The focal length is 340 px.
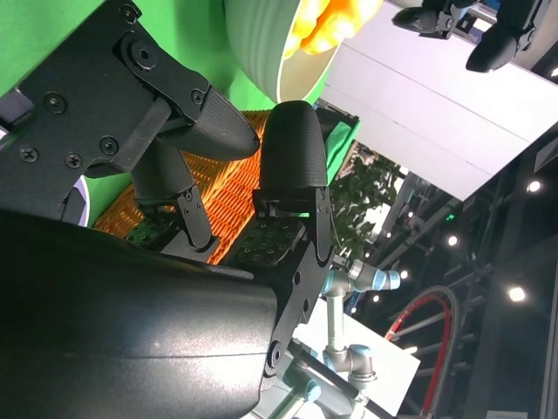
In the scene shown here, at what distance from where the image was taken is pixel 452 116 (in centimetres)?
239.5

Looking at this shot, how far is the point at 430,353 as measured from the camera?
14.561 ft

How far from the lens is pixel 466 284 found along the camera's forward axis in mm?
4395

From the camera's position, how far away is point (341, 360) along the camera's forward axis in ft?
5.401

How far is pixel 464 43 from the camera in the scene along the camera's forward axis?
206.4 centimetres

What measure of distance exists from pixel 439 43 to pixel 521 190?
317.2 cm

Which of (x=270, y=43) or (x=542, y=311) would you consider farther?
(x=542, y=311)

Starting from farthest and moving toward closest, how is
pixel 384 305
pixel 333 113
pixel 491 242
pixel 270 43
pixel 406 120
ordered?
pixel 384 305 > pixel 491 242 > pixel 406 120 > pixel 333 113 > pixel 270 43

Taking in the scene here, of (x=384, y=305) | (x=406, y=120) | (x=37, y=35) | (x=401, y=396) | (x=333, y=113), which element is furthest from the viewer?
(x=384, y=305)

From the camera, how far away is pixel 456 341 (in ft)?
13.119

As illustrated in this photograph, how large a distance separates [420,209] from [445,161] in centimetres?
318.4

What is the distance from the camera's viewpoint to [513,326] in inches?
128.80

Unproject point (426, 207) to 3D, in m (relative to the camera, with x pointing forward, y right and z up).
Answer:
(5.607, 2.374, 0.025)

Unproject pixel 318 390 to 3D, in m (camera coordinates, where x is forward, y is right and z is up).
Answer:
(1.395, 0.145, -0.754)

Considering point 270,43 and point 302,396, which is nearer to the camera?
point 270,43

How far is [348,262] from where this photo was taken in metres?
1.302

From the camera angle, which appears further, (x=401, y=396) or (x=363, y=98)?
(x=363, y=98)

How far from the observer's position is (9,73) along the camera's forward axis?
0.189m

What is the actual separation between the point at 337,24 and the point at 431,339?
5228mm

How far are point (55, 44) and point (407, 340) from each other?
5.521 metres

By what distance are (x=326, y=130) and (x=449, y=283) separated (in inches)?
169.11

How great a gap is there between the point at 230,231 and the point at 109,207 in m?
0.197

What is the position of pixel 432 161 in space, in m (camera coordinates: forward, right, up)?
(2.725, 1.204, 0.379)
